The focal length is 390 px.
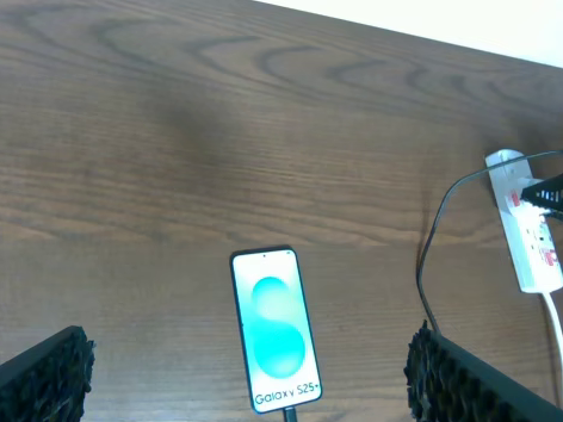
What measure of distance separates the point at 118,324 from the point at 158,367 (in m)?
0.055

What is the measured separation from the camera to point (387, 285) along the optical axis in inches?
18.69

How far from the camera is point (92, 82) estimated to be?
41.6 cm

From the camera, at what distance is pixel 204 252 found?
15.93 inches

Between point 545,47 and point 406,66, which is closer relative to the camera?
point 406,66

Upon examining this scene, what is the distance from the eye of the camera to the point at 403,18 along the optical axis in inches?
23.98

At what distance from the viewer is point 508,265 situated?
55.7 cm

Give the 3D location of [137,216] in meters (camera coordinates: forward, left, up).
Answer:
(0.390, 0.149, -0.006)

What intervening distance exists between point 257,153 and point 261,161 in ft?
0.039

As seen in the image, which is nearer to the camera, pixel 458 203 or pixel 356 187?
pixel 356 187

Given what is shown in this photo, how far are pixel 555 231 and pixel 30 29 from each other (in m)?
0.761

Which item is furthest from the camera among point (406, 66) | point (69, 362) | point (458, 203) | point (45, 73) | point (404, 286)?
point (406, 66)

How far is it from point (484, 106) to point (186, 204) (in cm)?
51.8

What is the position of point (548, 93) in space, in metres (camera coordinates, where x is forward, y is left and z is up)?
(0.729, -0.478, 0.212)

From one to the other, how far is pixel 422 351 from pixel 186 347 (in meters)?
0.319

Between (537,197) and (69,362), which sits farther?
(537,197)

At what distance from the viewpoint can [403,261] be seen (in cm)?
49.4

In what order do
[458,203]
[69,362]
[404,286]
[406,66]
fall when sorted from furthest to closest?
[406,66]
[458,203]
[404,286]
[69,362]

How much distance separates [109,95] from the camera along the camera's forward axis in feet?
1.374

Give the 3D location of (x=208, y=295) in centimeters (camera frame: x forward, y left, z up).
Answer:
(39.2, 7.6, -8.6)

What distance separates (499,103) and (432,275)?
1.156ft

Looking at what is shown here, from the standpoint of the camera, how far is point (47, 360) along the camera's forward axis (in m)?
0.073

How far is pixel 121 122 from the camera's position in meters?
0.414
